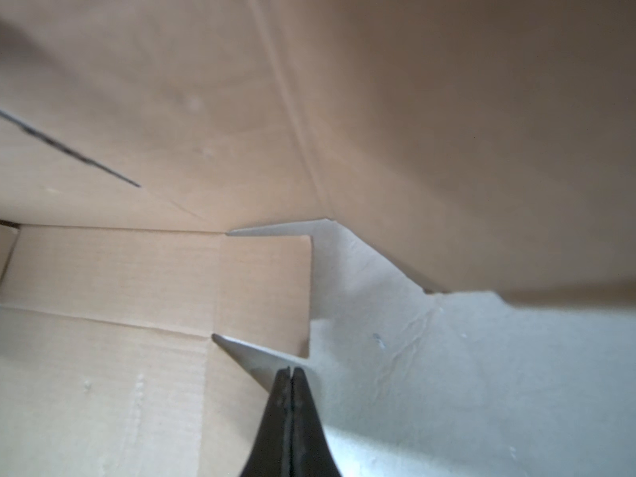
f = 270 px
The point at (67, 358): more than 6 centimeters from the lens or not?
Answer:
yes
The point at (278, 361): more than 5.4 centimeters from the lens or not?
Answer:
yes
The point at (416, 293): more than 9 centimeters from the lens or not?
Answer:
yes
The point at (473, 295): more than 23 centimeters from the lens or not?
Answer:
no
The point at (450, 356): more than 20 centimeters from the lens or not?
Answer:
no
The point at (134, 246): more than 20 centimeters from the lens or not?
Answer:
no
